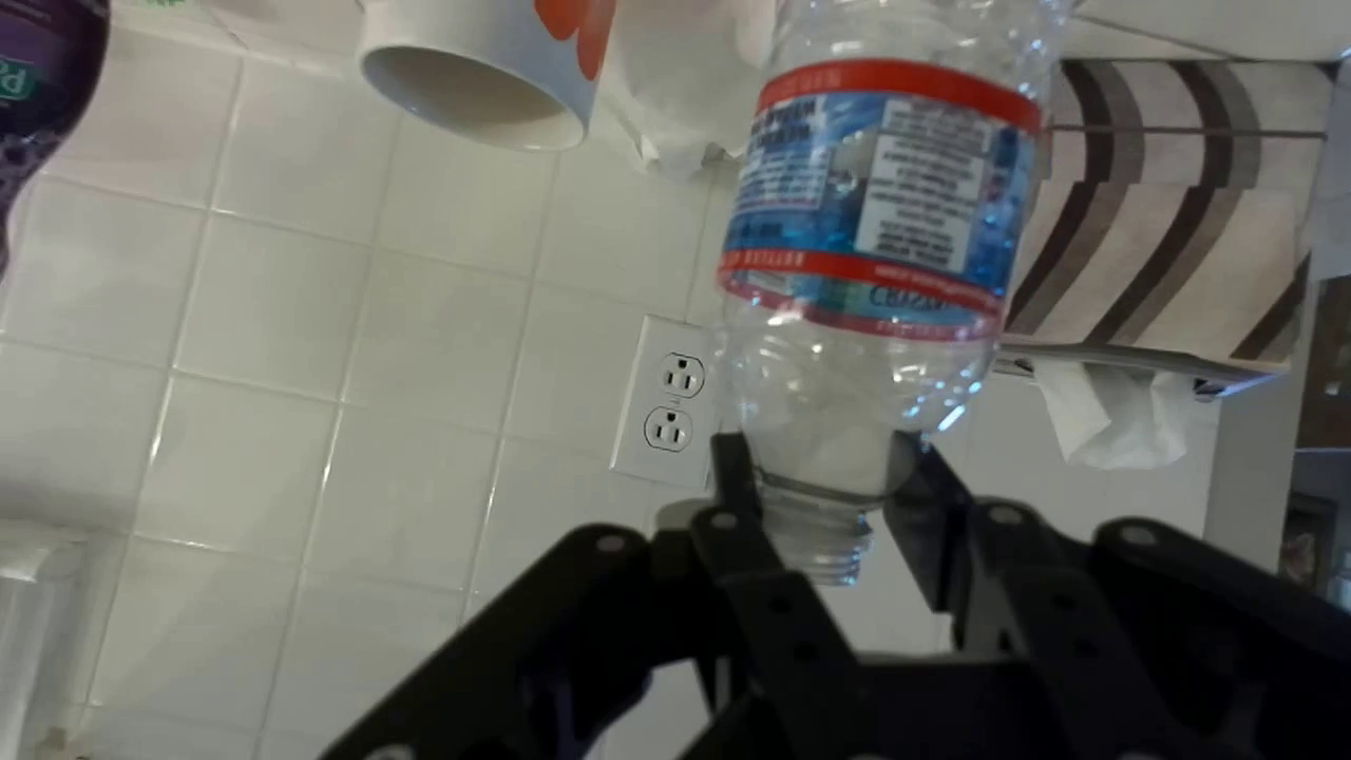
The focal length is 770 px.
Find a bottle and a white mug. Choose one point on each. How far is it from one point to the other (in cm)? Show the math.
Bottle: pixel (874, 228), depth ≈ 13.4 cm
White mug: pixel (471, 49), depth ≈ 24.4 cm
Gap in the image plane ≈ 12.7 cm
Depth gap = 24.4 - 13.4 = 11.0 cm
Straight-line distance = sqrt(gap in the image plane^2 + depth gap^2) = sqrt(12.7^2 + 11.0^2) = 16.8 cm
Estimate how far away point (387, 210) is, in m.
0.536
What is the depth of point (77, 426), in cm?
50.9
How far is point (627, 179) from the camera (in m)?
0.550
